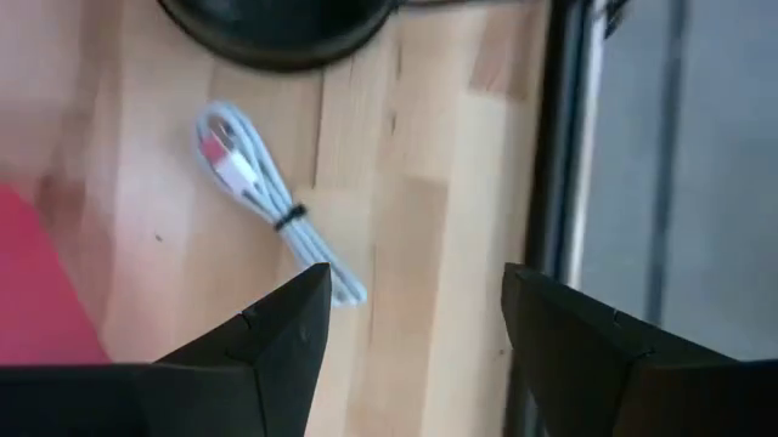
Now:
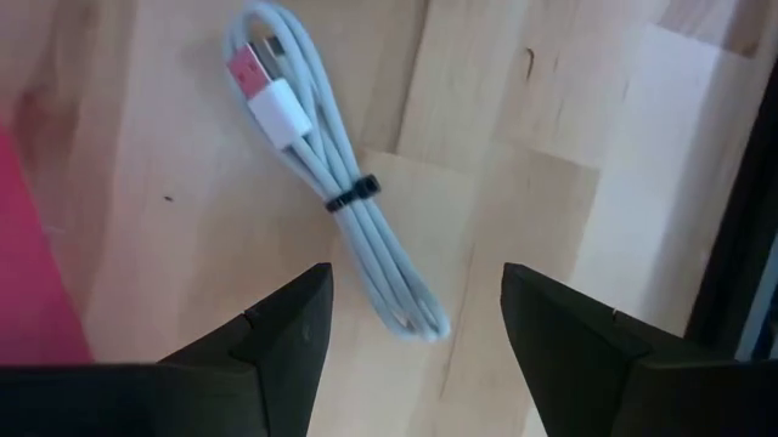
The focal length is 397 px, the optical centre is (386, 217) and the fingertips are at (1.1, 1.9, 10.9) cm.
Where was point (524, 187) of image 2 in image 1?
[402, 199]
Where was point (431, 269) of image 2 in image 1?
[348, 259]
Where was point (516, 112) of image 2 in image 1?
[389, 151]
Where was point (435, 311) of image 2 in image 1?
[355, 285]
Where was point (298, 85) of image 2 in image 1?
[246, 152]
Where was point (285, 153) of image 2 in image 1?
[241, 196]
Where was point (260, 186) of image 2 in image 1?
[225, 221]
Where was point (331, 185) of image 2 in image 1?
[275, 213]
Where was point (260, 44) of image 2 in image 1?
[218, 130]
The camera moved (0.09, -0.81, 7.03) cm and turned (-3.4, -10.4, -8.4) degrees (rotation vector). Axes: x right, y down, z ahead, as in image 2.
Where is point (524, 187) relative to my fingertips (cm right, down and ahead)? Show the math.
Same point in image 1: (402, 199)
Lens distortion: small
With the camera's turn undone = (402, 199) rotated by (3.4, 10.4, 8.4) degrees = (480, 183)
Parallax in x = 480 − 524 = -44 px
Pixels from centre = 480 − 386 = 94 px
Depth = (focal length × move right − pixels from centre × move ahead) / parallax = (397 × 0.09 − 94 × 7.03) / (-44) = (35.73 − 660.82) / (-44) = -625.09 / (-44) = 14.2 cm
Right of the camera = (x − centre x) × depth / focal length = (524 − 386) × 14.2 / 397 = 4.9 cm
Down from the camera = (y − centre y) × depth / focal length = (187 − 217) × 14.2 / 397 = -1.1 cm
From the fingertips = (right, down, depth) − fingertips = (4.9, -1.1, 14.2) − (1.1, 1.9, 10.9) = (3.8, -3.0, 3.3) cm
Would the fingertips close on that exact spot? no
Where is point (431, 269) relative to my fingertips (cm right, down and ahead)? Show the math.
Same point in image 1: (348, 259)
Lens distortion: small
With the camera's turn undone = (348, 259) rotated by (3.4, 10.4, 8.4) degrees = (416, 235)
Parallax in y = 235 − 269 = -34 px
Pixels from centre = 235 − 217 = 18 px
Depth = (focal length × move down − pixels from centre × move ahead) / parallax = (397 × (-0.81) − 18 × 7.03) / (-34) = (-321.57 − 126.54) / (-34) = -448.11 / (-34) = 13.2 cm
Right of the camera = (x − centre x) × depth / focal length = (431 − 386) × 13.2 / 397 = 1.5 cm
Down from the camera = (y − centre y) × depth / focal length = (269 − 217) × 13.2 / 397 = 1.7 cm
From the fingertips = (right, down, depth) − fingertips = (1.5, 1.7, 13.2) − (1.1, 1.9, 10.9) = (0.4, -0.2, 2.3) cm
Would the fingertips close on that exact spot? no
